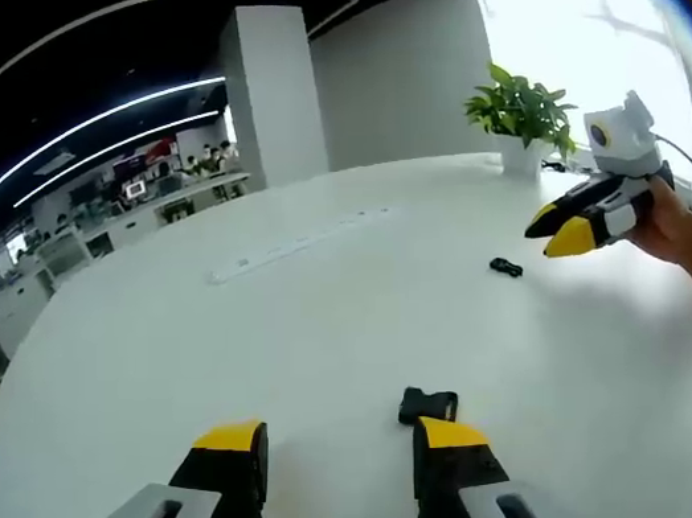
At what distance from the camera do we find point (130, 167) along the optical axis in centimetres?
363.9

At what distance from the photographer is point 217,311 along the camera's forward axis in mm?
238

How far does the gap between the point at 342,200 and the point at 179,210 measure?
3902 mm

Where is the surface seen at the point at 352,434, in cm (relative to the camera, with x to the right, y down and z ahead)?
(0.4, 8.5, 11.8)

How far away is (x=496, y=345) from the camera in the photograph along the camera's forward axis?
6.19 inches

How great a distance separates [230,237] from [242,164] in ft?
8.705

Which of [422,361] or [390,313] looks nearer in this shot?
[422,361]

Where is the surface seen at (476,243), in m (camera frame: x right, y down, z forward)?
(0.150, -0.021, 0.297)

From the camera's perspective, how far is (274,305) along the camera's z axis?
0.767ft

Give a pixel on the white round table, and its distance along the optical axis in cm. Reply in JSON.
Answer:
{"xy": [293, 345], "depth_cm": 18.5}

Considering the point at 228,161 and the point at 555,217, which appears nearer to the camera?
the point at 555,217

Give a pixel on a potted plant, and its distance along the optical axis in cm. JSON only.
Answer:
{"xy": [527, 114], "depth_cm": 60.5}

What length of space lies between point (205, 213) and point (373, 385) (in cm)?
71.9

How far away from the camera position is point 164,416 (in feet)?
0.425

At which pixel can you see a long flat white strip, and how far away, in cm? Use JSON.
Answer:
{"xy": [298, 241], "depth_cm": 36.9}

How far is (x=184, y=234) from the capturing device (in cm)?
53.6

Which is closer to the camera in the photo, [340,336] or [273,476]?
[273,476]

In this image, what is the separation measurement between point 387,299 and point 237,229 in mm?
358

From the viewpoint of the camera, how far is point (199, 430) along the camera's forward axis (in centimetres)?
12.2

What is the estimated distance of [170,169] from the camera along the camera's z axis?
13.397ft
